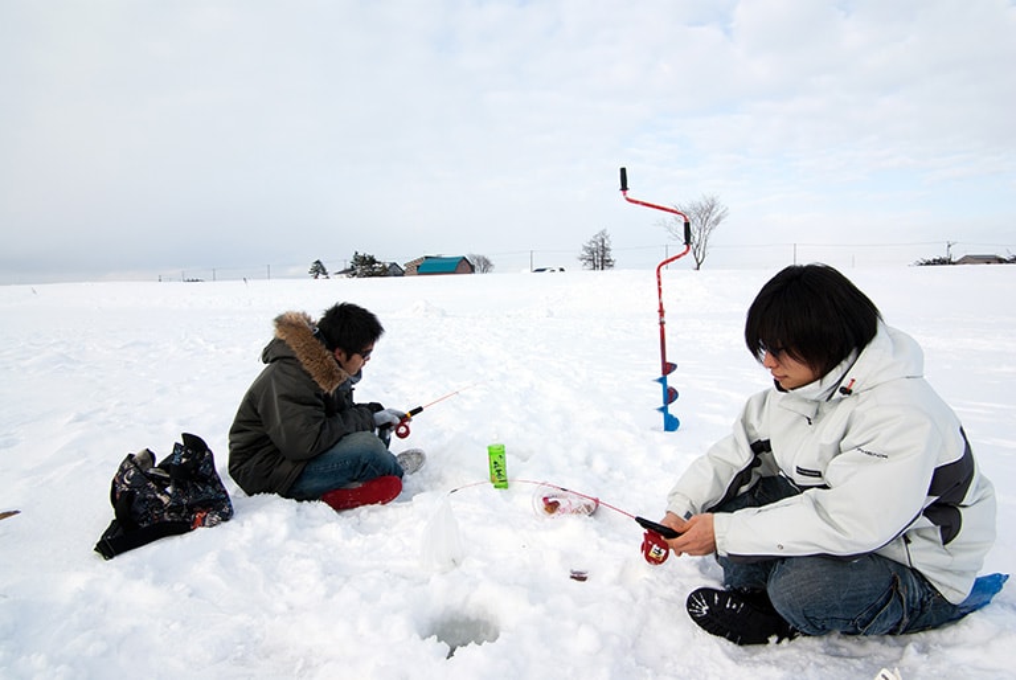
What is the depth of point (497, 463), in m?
3.279
